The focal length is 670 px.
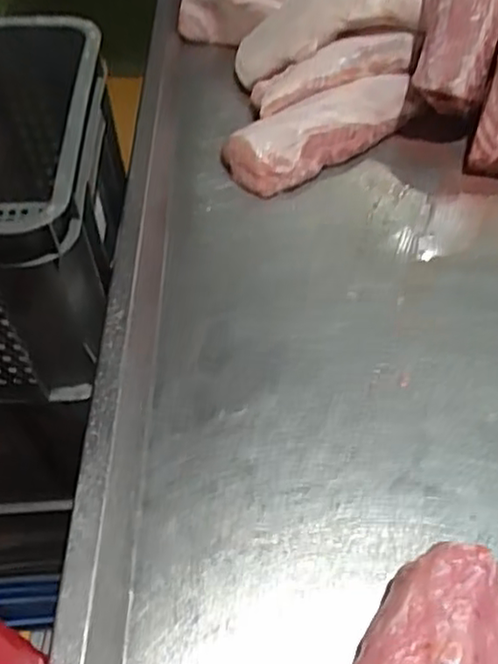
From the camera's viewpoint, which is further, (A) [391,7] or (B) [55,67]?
(A) [391,7]

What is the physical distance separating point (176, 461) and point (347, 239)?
37.1cm

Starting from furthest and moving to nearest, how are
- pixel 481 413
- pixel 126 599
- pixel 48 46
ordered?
pixel 48 46 > pixel 481 413 > pixel 126 599

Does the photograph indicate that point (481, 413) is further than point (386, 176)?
No

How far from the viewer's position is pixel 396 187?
91.6cm

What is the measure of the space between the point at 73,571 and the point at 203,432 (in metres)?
0.17

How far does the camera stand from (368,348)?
71.8cm

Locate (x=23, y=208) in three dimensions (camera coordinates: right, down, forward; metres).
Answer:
(-0.300, -0.162, 0.950)

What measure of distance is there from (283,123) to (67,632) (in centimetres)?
67.2

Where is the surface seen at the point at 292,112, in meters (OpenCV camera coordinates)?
(0.061, -0.293, 0.940)

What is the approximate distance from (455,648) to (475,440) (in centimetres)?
22.8

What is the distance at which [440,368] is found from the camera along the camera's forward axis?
682 mm

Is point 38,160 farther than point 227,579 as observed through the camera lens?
Yes

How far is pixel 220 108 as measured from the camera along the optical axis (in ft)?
3.46

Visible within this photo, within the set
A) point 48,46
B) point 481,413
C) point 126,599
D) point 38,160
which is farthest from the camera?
point 38,160

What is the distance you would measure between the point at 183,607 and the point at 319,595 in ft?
0.36

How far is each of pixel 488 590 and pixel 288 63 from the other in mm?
791

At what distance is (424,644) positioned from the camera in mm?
445

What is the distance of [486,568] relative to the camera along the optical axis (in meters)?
0.49

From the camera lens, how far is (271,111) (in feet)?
3.15

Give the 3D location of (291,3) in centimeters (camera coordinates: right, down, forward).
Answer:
(6.6, -47.8, 104.2)

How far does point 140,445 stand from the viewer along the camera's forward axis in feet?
2.08

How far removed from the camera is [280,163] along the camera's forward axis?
34.23 inches
